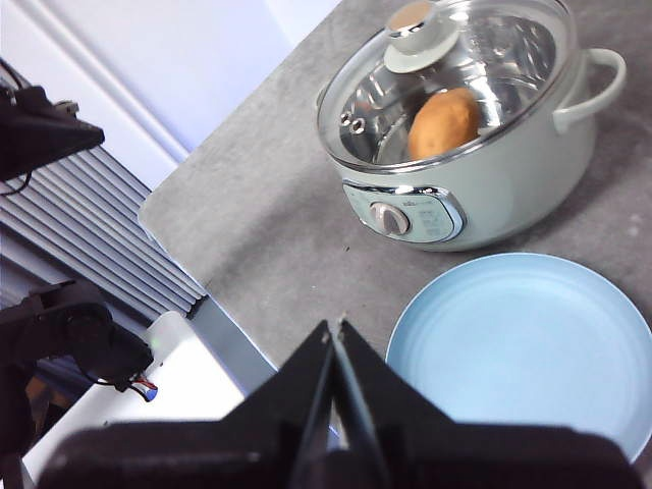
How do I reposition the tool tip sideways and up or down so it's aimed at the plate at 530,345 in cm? right 15.8, down 13.9
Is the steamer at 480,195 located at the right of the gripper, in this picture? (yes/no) Yes.
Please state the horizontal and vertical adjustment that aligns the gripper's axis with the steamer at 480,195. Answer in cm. right 12.0, down 2.7
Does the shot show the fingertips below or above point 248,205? Below.
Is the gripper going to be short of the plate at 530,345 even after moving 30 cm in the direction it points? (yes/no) No.
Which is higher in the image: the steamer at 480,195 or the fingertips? The steamer at 480,195.
